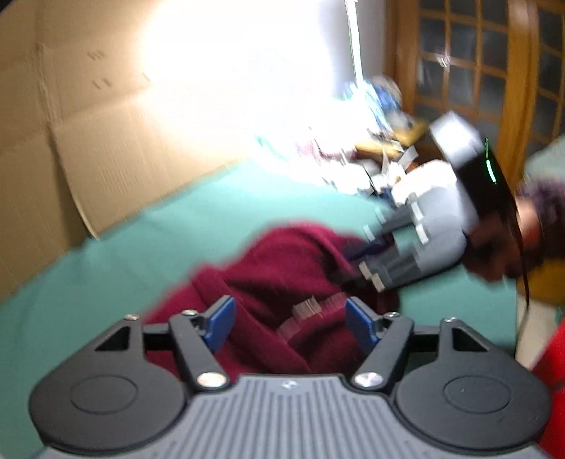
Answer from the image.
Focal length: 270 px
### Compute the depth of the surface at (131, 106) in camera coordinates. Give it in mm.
The depth is 400 millimeters.

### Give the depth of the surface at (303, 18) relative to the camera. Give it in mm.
803 millimeters, roughly.

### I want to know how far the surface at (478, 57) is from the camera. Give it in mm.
Around 1091 millimeters.

